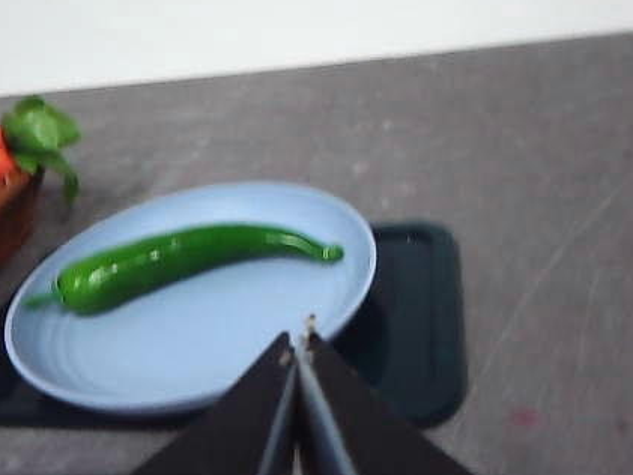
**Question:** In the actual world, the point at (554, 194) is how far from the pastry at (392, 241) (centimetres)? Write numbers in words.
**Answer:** Not in this picture.

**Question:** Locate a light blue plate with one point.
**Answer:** (182, 358)

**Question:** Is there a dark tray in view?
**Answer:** Yes.

